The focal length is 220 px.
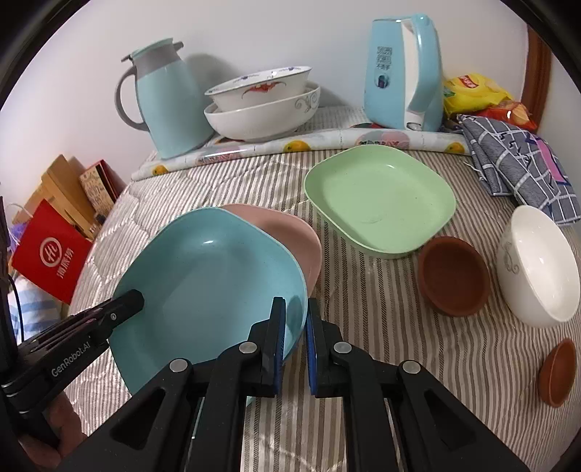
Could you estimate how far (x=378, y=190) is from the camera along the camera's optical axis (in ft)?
0.795

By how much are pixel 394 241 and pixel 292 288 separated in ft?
0.410

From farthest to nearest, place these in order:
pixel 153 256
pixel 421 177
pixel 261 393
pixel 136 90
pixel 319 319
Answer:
pixel 136 90
pixel 421 177
pixel 153 256
pixel 319 319
pixel 261 393

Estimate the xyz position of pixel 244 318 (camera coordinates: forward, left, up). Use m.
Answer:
(0.140, 0.033, -0.047)

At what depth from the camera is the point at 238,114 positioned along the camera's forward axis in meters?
0.253

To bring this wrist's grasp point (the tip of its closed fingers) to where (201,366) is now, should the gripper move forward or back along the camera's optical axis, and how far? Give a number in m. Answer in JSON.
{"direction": "back", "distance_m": 0.062}

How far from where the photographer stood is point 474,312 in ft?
0.403

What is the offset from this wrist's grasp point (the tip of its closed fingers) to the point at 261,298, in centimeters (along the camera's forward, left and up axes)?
(1.2, 2.3, 0.3)

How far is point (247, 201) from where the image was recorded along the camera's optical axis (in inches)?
10.31

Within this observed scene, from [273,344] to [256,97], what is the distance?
0.300m

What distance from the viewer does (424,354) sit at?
139mm

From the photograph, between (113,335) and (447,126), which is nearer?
(113,335)

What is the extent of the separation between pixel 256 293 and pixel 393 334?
11.0cm

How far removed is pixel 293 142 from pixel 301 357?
26.6 cm

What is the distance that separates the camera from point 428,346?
14.2 centimetres

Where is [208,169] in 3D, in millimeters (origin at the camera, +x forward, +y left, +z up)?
(319, 137, 123)

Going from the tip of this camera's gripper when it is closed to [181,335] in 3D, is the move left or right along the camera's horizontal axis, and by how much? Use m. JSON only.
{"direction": "left", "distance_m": 0.085}

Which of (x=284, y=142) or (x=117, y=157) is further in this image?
(x=117, y=157)

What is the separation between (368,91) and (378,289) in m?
0.321

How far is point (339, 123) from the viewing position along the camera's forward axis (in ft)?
1.138

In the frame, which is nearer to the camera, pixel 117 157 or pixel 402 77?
pixel 402 77

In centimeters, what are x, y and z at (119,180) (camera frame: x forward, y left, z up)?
(56.7, 60.4, 22.8)

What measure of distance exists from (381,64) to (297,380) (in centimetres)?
40.7

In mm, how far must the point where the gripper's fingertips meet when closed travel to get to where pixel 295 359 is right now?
56

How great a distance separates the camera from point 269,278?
0.143 meters

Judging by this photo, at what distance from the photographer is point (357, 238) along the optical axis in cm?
20.9

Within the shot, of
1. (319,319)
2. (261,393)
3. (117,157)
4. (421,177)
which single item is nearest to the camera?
(261,393)
